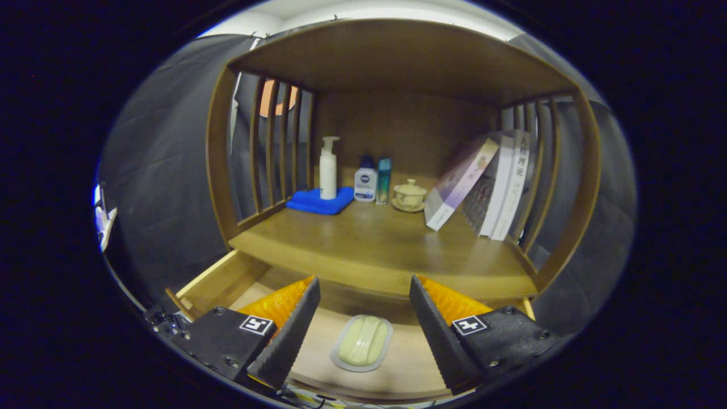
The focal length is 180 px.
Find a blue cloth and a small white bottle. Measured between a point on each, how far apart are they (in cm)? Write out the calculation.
Blue cloth: at (306, 202), depth ~ 42.3 cm
Small white bottle: at (364, 178), depth ~ 47.7 cm
Difference in the image plane ~ 15.7 cm
Depth difference = 47.7 - 42.3 = 5.4 cm
Total distance = sqrt(difference in the image plane**2 + depth difference**2) = sqrt(15.7**2 + 5.4**2) = 16.6 cm
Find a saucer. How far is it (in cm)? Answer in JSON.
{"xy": [417, 209], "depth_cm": 44.2}
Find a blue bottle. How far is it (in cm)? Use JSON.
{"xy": [384, 163], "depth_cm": 44.5}
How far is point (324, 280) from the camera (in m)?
0.21
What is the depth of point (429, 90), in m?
0.35
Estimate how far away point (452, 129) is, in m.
0.40
